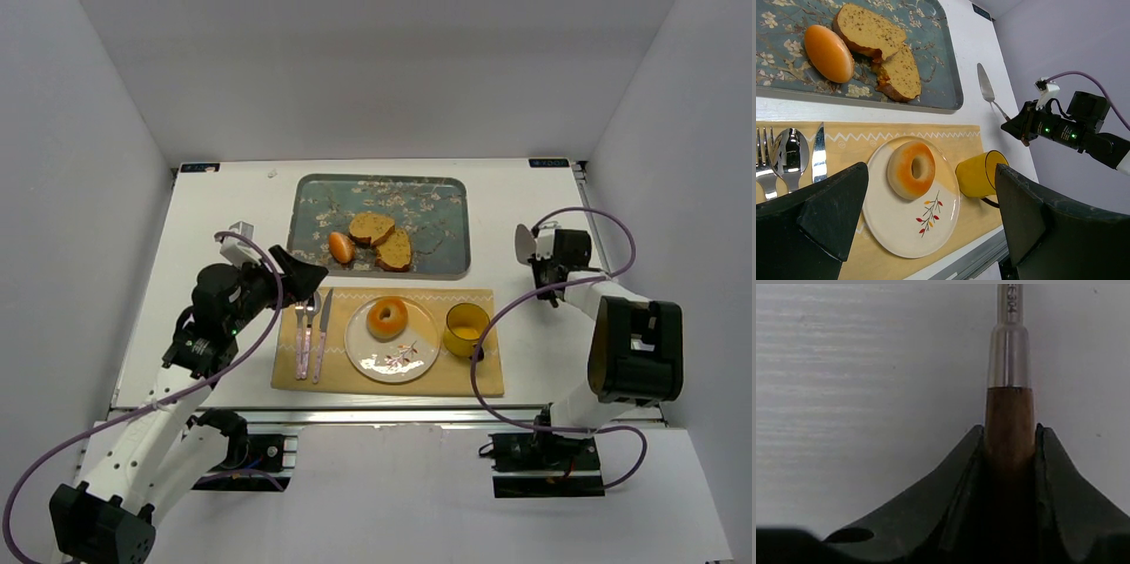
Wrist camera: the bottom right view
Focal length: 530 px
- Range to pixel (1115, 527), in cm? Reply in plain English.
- From the lens, pixel (1115, 527) is about 7.9 centimetres away.
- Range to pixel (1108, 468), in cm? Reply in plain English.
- From the lens, pixel (1108, 468) is about 16.7 centimetres away.
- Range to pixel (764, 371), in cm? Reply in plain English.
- From the lens, pixel (764, 371) is about 15.4 centimetres away.
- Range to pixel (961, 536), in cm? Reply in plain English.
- From the lens, pixel (961, 536) is about 8.5 centimetres away.
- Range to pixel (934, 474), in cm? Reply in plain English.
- From the lens, pixel (934, 474) is about 11.0 centimetres away.
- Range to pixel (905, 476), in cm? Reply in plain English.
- From the lens, pixel (905, 476) is about 16.6 centimetres away.
